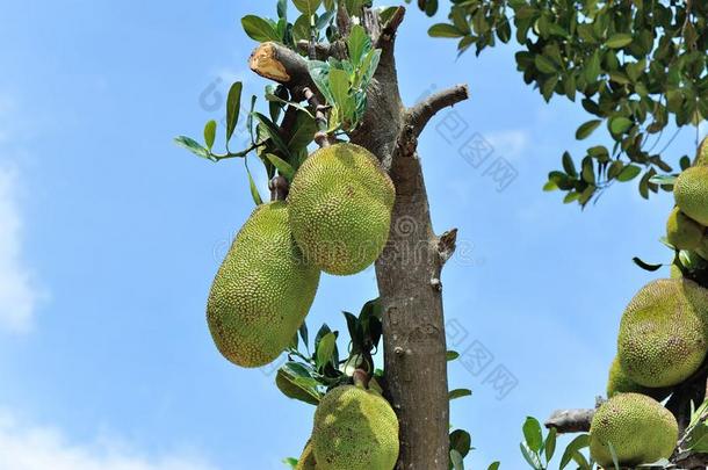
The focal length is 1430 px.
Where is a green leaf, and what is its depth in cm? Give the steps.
Location: (233, 108)
Endpoints: (226, 143), (237, 81)
Apparent span = sqrt((237 - 226)**2 + (143 - 81)**2) = 63 px
Real span ~ 14.4 cm
Depth = focal length * real span / apparent span = 1430 * 14.4 / 63 = 326.9 cm
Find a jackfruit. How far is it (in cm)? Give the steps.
Location: (260, 290)
Endpoints: (244, 366), (280, 202)
Apparent span = sqrt((280 - 244)**2 + (366 - 202)**2) = 168 px
Real span ~ 35.3 cm
Depth = focal length * real span / apparent span = 1430 * 35.3 / 168 = 300.5 cm
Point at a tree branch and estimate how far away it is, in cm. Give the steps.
Location: (282, 67)
Endpoints: (255, 49), (317, 92)
Apparent span = sqrt((317 - 255)**2 + (92 - 49)**2) = 75 px
Real span ~ 17.2 cm
Depth = focal length * real span / apparent span = 1430 * 17.2 / 75 = 327.9 cm
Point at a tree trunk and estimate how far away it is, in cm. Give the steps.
Location: (404, 244)
Endpoints: (366, 11), (442, 467)
Apparent span = sqrt((442 - 366)**2 + (467 - 11)**2) = 462 px
Real span ~ 100.5 cm
Depth = focal length * real span / apparent span = 1430 * 100.5 / 462 = 311.1 cm
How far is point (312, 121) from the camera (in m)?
3.270
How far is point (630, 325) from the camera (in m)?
3.585
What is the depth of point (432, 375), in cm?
308.1
